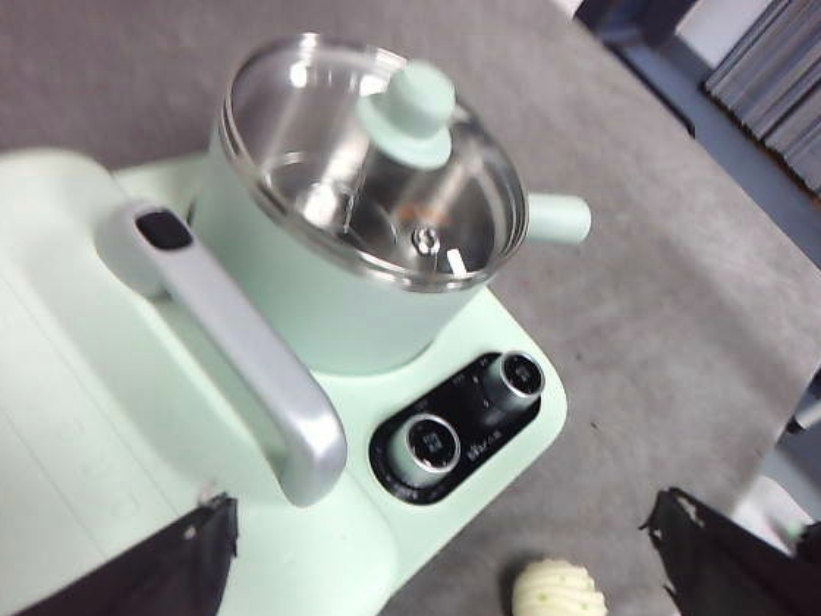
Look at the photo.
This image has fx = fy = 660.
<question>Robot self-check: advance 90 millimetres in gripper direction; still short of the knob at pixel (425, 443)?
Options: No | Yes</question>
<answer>Yes</answer>
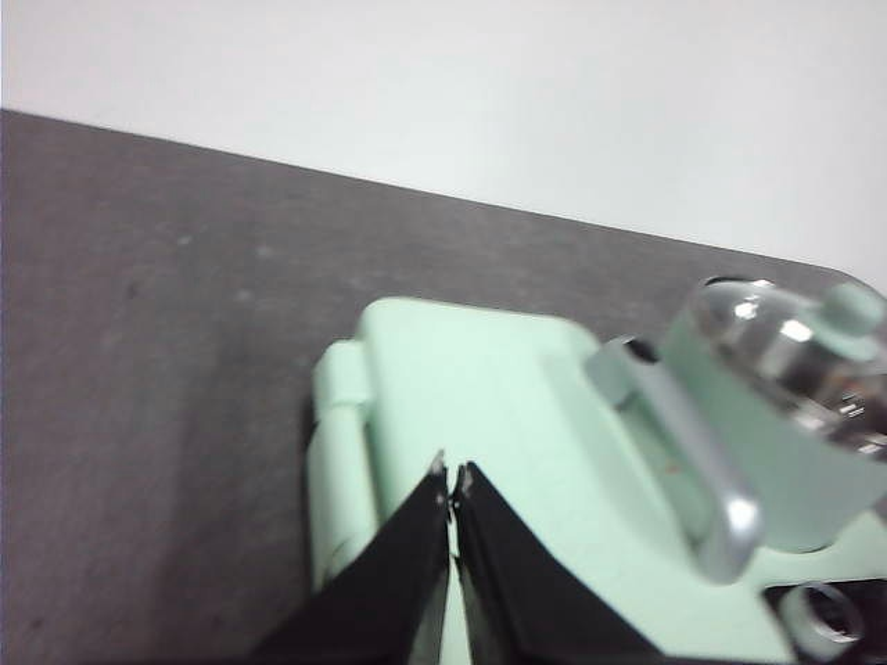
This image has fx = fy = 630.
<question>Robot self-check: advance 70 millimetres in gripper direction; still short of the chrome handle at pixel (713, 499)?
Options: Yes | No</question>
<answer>Yes</answer>
